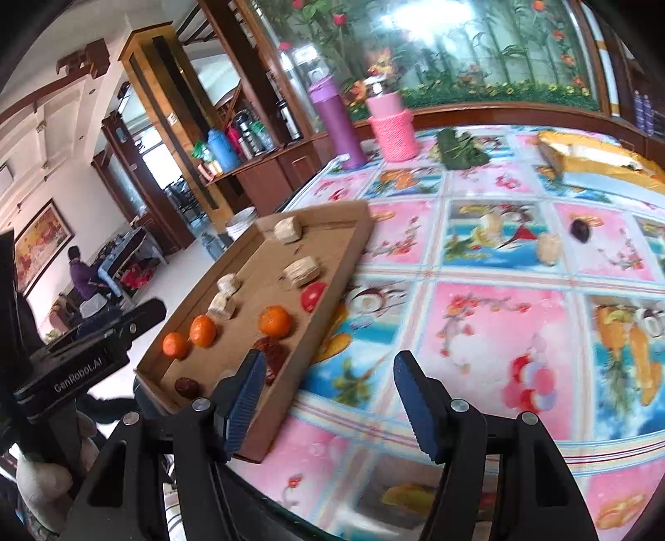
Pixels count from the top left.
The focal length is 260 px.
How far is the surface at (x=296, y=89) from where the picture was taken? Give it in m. It's 1.212 m away.
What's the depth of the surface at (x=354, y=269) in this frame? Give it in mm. That's 270 mm.
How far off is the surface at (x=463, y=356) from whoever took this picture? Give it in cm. 15.9 cm from the camera.
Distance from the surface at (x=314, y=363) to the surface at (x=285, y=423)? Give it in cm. About 5.6 cm.
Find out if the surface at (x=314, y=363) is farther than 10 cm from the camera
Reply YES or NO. YES
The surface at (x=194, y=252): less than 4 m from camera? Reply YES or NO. YES
